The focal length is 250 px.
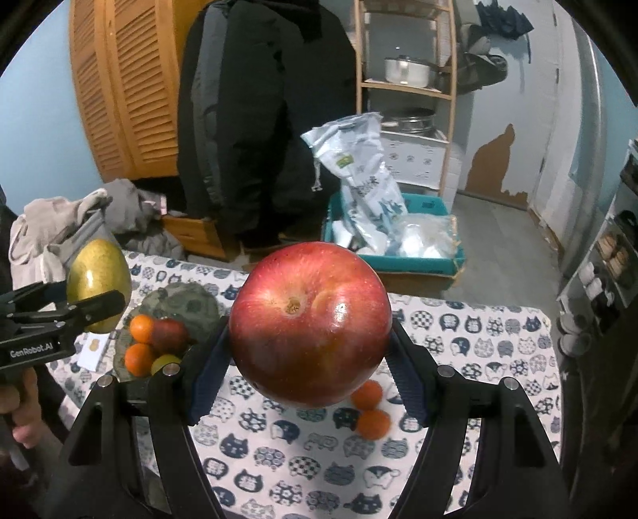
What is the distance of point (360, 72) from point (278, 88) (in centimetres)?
26.9

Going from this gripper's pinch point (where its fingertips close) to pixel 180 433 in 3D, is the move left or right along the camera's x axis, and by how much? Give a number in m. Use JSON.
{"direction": "left", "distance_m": 0.035}

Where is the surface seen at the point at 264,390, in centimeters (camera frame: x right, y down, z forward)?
(-1.8, 5.4, 8.9)

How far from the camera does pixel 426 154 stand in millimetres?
631

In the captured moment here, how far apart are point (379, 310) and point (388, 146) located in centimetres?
70.2

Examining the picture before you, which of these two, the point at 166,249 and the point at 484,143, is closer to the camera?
the point at 166,249

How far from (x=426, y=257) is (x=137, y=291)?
0.70 m

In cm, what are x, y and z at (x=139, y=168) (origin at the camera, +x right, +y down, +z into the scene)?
(-70.9, -37.7, 80.9)

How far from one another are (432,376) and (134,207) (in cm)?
104.0

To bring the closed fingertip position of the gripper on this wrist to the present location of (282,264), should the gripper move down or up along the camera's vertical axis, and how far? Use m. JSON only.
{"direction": "up", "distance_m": 0.034}

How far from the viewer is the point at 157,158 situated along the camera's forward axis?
2.475 ft

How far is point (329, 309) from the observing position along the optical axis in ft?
0.27

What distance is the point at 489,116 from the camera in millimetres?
1003

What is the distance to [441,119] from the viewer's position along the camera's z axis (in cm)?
74.8

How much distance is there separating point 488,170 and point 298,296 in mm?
1768

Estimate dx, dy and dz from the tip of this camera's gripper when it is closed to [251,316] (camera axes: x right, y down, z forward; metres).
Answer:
(-0.022, -0.015, -0.040)

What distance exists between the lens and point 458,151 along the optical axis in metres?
0.87

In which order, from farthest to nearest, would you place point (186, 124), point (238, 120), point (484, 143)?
1. point (484, 143)
2. point (186, 124)
3. point (238, 120)

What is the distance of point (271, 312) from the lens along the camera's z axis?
3.46 inches

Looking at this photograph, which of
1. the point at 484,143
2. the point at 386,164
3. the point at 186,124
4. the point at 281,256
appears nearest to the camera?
the point at 281,256

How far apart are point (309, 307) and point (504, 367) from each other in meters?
0.44

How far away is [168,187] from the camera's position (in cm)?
99.1

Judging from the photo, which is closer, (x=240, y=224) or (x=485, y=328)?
(x=485, y=328)

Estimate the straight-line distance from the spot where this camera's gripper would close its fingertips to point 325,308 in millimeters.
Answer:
50

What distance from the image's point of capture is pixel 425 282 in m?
0.57

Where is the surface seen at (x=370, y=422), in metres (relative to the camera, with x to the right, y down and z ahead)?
(0.080, 0.212, 0.259)

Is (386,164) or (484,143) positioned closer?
(386,164)
